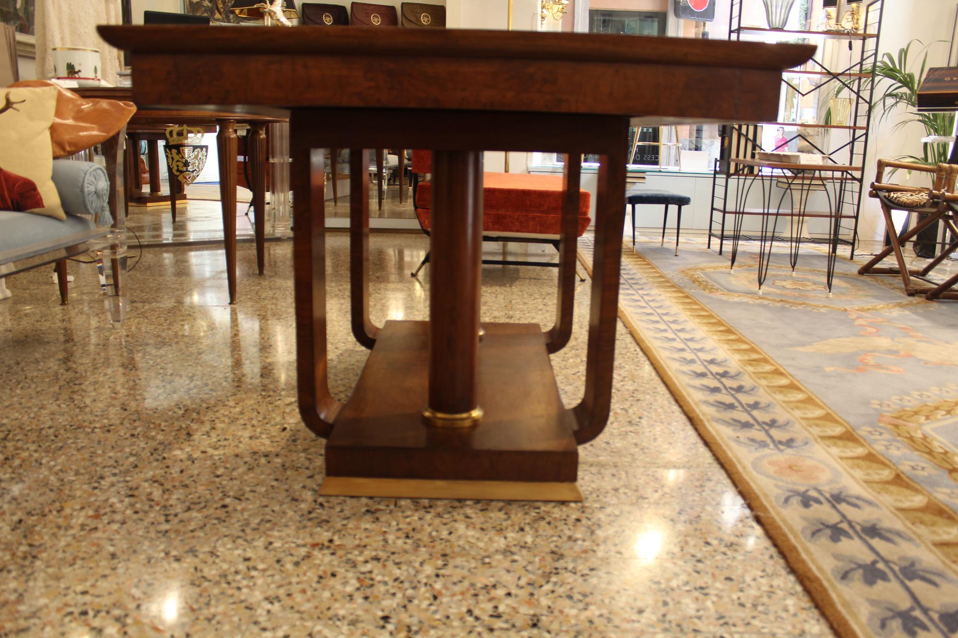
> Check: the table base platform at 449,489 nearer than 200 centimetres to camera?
Yes.
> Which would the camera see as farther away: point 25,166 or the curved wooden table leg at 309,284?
Point 25,166.
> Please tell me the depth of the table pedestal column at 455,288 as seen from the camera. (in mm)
~1733 millimetres.
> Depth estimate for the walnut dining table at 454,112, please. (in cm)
~155.7 centimetres.
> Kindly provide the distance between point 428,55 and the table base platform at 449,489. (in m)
~0.750 metres.
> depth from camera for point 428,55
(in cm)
~136.8 centimetres.
